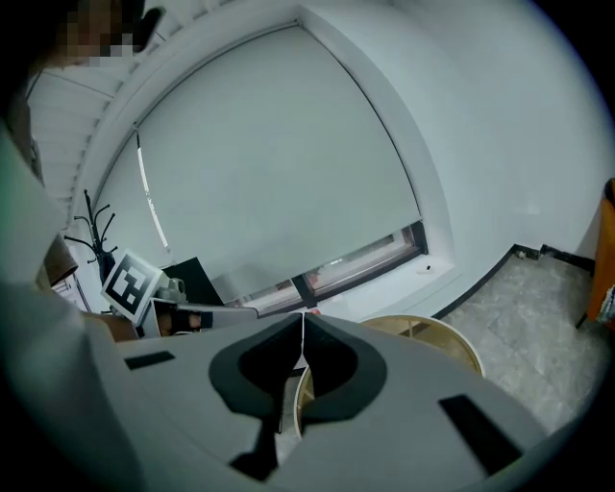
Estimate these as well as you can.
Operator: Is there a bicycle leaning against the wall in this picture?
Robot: No, there is no bicycle in this picture.
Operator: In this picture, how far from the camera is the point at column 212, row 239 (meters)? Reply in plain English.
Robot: About 0.834 m.
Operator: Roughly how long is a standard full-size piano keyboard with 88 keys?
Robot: A full-size 88-key piano keyboard is roughly 1.2 metres long.
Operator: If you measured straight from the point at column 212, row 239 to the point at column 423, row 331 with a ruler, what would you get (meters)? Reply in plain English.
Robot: Around 1.201 m.
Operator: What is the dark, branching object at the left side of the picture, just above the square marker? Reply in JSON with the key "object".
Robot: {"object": "coat stand"}
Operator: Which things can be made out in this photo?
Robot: A window with a pale roller blind, a black coat stand, a black-and-white square marker, a round-topped item with a pale rim, a grey floor, an orange-brown piece at the right edge, part of a person, and the gripper itself.
